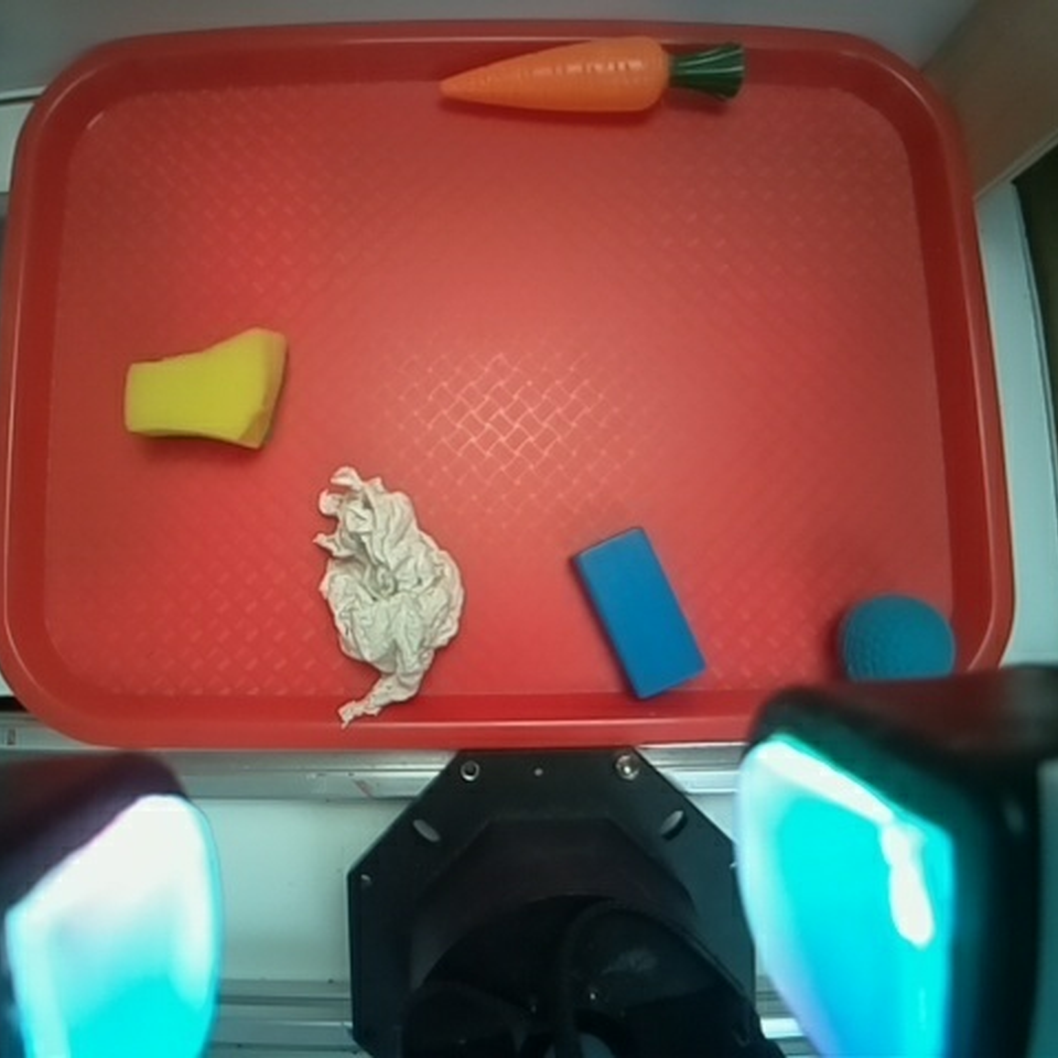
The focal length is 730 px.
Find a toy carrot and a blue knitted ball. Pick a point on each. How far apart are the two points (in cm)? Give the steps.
Toy carrot: at (578, 80), depth ~ 28.4 cm
Blue knitted ball: at (891, 640), depth ~ 26.7 cm
Offset across the image ~ 25.0 cm
Depth offset = 28.4 - 26.7 = 1.7 cm
Straight-line distance = sqrt(offset across the image**2 + depth offset**2) = sqrt(25.0**2 + 1.7**2) = 25.1 cm
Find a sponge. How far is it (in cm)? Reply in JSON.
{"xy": [206, 393], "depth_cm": 26.7}
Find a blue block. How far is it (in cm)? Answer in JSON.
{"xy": [635, 611], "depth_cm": 27.6}
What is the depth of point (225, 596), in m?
0.287
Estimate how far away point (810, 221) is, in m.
0.297
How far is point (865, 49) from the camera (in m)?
0.290
